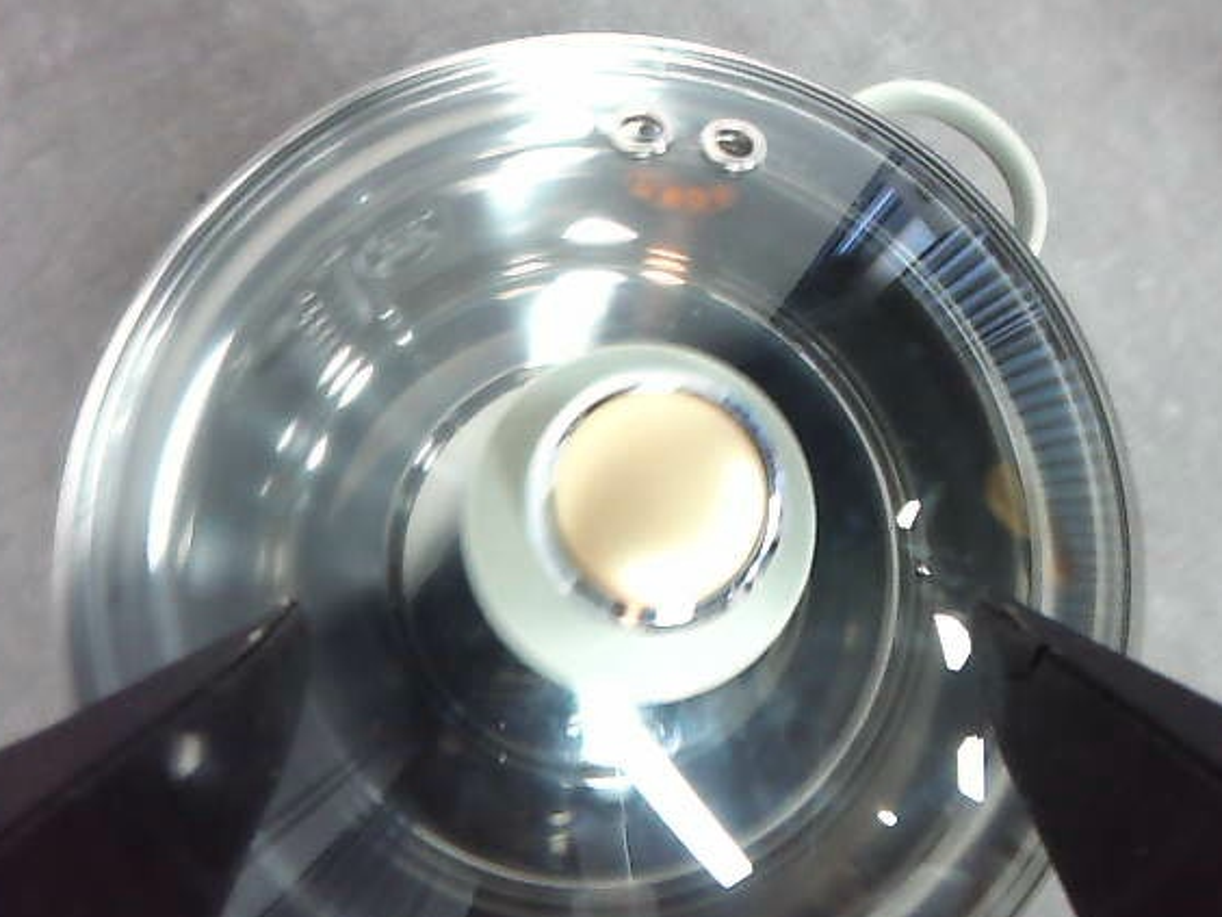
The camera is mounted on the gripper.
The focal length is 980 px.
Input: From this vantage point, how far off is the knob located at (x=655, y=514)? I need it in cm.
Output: 17.4
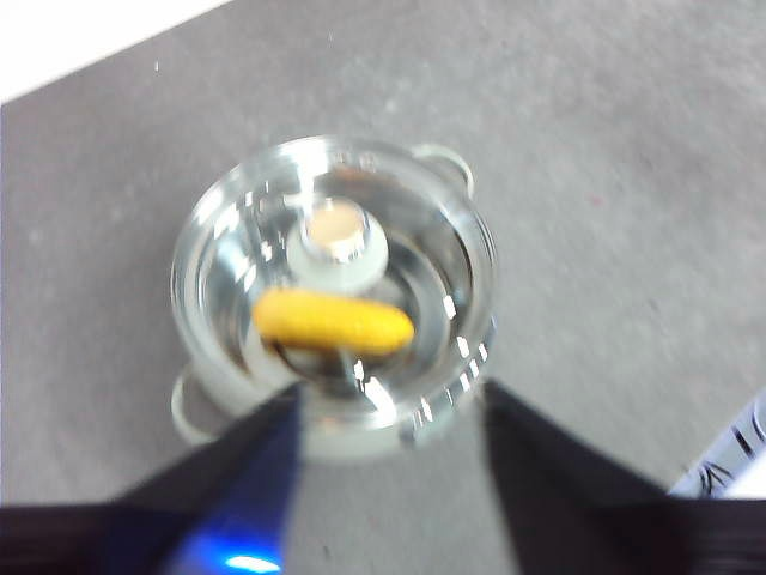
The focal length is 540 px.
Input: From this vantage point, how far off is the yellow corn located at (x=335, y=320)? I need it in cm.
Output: 44.4
